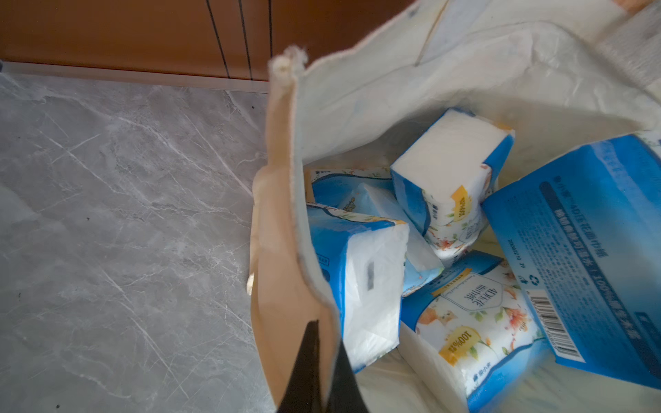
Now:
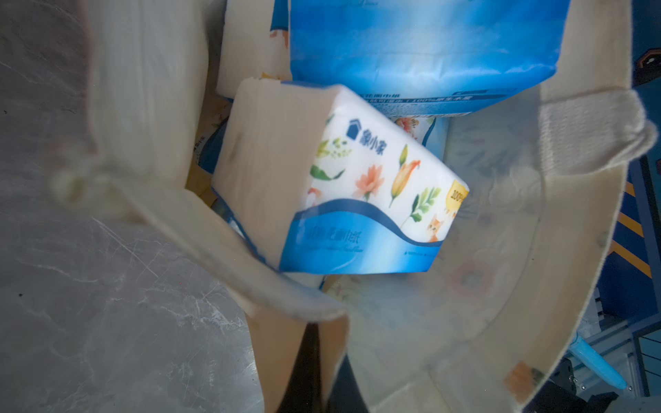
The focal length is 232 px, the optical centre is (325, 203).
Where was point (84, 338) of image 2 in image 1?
out of view
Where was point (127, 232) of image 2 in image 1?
[167, 345]
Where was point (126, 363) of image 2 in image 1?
out of view
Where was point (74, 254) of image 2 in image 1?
[115, 365]
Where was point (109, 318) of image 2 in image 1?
out of view
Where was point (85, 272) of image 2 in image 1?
[121, 385]
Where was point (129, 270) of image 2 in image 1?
[162, 388]
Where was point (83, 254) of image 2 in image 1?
[123, 365]
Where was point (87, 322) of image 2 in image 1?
out of view
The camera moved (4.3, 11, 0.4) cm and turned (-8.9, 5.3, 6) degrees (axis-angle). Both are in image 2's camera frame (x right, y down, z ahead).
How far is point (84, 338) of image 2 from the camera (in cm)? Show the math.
In image 1: out of view, so can't triangulate
Estimated depth ≈ 27.8 cm
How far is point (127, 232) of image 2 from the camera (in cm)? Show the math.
In image 1: (167, 345)
Lens distortion: small, but non-square pixels can throw off triangulation
Estimated depth ≈ 29.7 cm
